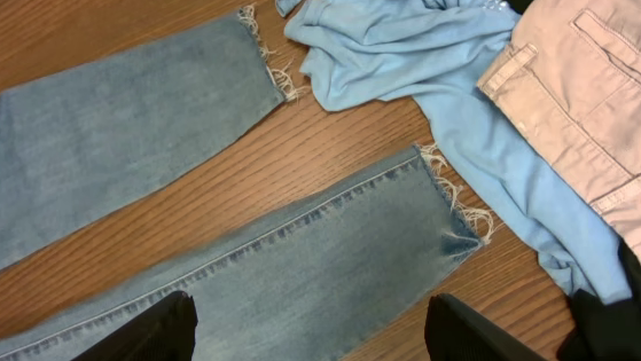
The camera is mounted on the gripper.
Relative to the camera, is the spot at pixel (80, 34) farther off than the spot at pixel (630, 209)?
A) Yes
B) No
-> A)
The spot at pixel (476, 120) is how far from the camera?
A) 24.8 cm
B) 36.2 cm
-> B)
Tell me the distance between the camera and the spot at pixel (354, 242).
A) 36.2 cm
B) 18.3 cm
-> A)
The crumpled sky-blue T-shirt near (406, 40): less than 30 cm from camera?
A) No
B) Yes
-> A)
